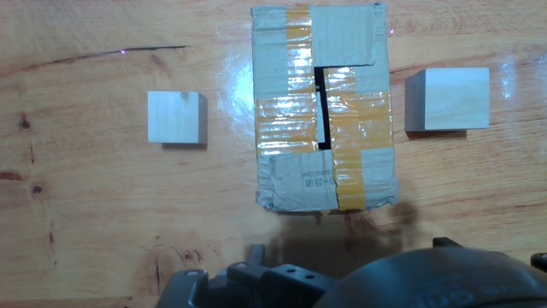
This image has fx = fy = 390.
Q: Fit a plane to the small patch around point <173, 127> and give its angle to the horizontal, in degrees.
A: 0
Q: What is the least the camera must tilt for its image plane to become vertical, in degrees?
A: 88
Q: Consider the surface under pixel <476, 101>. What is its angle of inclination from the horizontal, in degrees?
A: 0
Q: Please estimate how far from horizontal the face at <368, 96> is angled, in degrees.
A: 2
